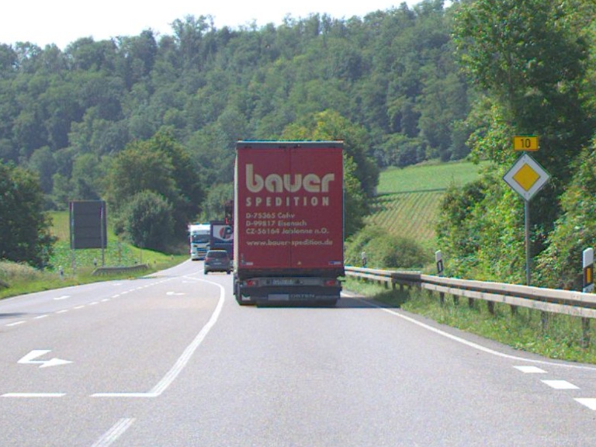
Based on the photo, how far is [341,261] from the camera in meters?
62.4

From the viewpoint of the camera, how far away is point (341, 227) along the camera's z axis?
206 ft

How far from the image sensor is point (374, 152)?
62.7m

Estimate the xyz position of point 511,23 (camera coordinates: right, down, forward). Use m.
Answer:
(5.44, -5.06, 67.54)

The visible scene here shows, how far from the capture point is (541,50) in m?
68.3

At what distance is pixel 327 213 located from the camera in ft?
205

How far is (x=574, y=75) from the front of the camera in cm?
6860

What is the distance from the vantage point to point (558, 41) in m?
67.7

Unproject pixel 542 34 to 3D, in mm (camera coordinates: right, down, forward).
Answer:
(6282, -4837, 68267)

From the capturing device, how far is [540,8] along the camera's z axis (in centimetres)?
6804

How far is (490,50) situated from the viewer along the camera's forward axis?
2726 inches

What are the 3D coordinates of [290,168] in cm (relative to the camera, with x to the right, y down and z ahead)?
(-17, -129, 6260)
